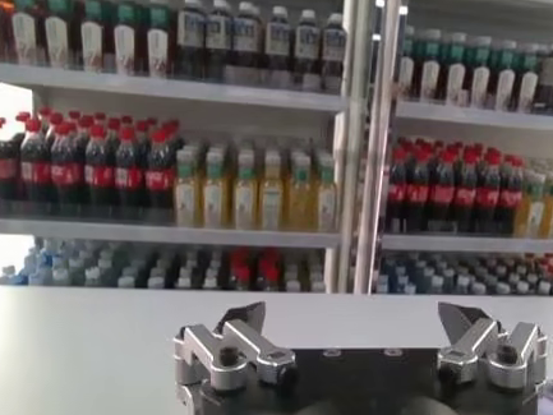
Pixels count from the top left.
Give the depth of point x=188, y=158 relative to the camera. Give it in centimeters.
107.5 cm from the camera.
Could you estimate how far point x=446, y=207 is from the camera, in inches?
It's 44.3 in away.
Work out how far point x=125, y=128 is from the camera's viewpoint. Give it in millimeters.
It's 1115 mm away.
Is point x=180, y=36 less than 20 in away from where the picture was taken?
no
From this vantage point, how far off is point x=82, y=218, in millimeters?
Maybe 1091 mm.
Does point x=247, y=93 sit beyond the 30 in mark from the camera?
yes
